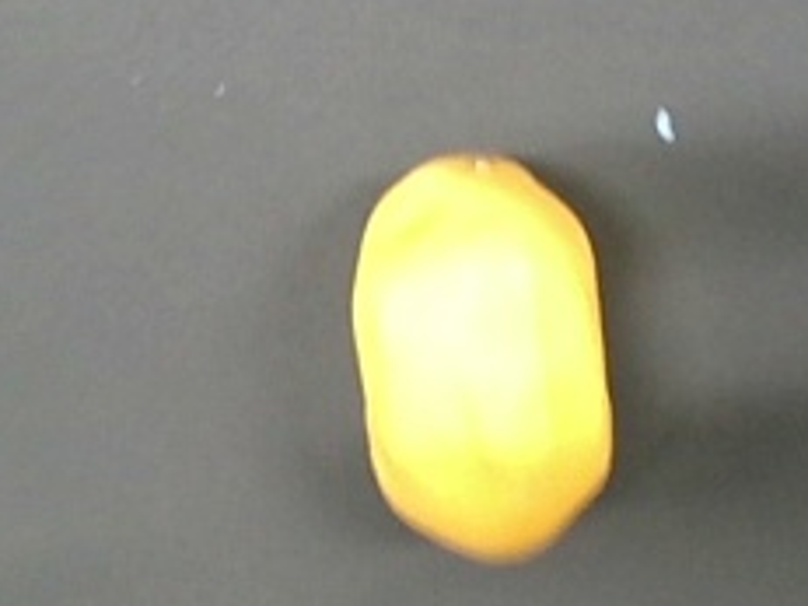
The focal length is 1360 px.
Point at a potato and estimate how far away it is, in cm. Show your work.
Location: (480, 355)
Opposite edges: (459, 157), (504, 561)
Apparent span = √((504 − 459)² + (561 − 157)²) = 406 px
Actual span ≈ 9.0 cm
Distance from the camera = focal length × actual span / apparent span = 1360 × 9.0 / 406 = 30.1 cm
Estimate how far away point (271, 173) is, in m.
0.331
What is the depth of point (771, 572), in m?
0.353
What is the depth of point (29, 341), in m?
0.341
